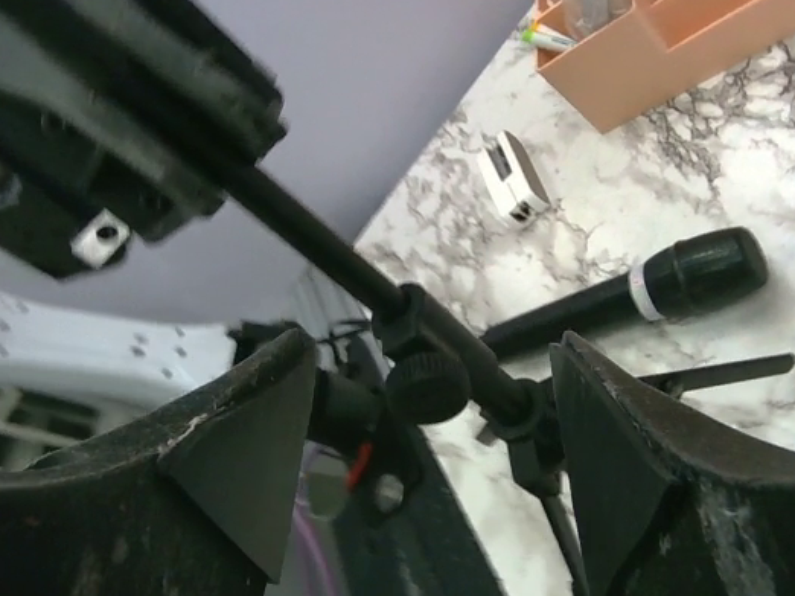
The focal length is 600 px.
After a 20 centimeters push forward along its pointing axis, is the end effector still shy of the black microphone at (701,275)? No
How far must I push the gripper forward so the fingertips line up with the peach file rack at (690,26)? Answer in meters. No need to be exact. It's 0.33 meters.
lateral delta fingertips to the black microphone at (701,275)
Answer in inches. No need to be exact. My estimate is 6 inches to the right.
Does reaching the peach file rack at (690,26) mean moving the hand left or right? My answer: right.
